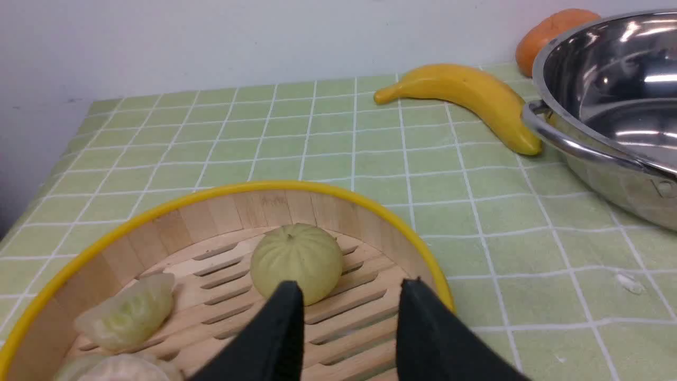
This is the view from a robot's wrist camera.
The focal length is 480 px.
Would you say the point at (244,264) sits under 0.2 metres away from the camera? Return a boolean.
False
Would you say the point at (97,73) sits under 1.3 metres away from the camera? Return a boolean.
True
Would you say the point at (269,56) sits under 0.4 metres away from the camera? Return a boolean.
False
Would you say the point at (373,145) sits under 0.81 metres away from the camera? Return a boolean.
True
